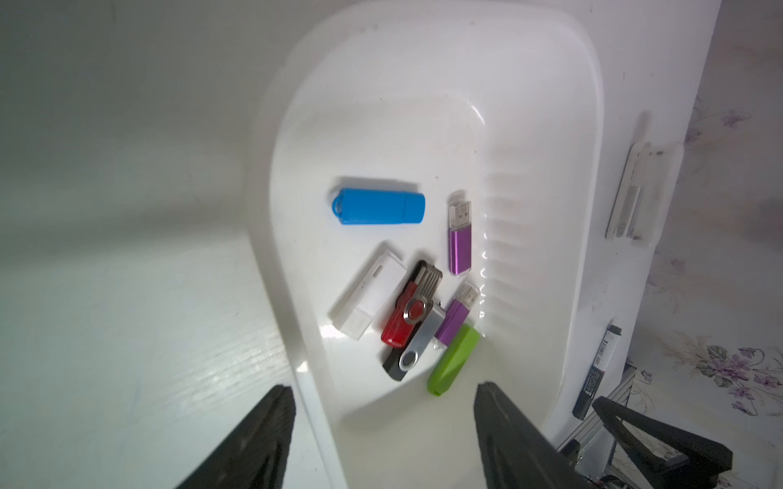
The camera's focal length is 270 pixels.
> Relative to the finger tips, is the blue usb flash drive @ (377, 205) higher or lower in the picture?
higher
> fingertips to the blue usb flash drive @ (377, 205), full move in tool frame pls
left: 0.6 cm, up: 3.8 cm, forward: 7.7 cm
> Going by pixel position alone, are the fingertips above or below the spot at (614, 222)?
below
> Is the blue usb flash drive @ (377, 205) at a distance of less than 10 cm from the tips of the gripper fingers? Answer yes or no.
yes
